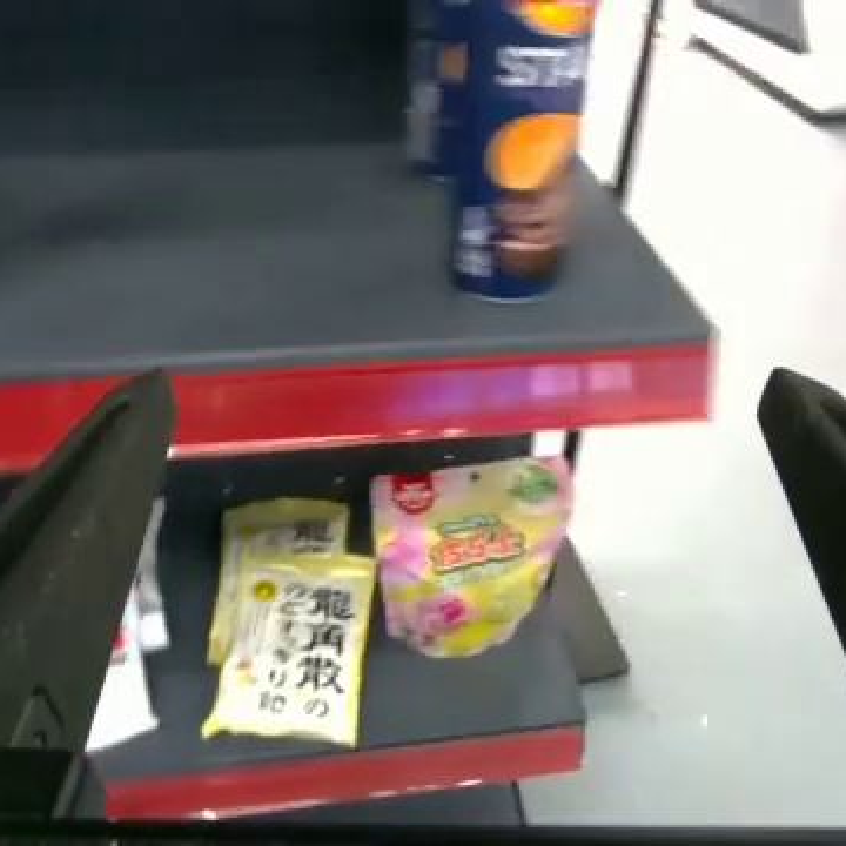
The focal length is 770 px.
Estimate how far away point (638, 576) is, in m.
1.531
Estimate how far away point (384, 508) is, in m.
0.661
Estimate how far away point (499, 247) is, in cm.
40.9
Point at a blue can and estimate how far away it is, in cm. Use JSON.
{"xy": [529, 34], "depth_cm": 33.9}
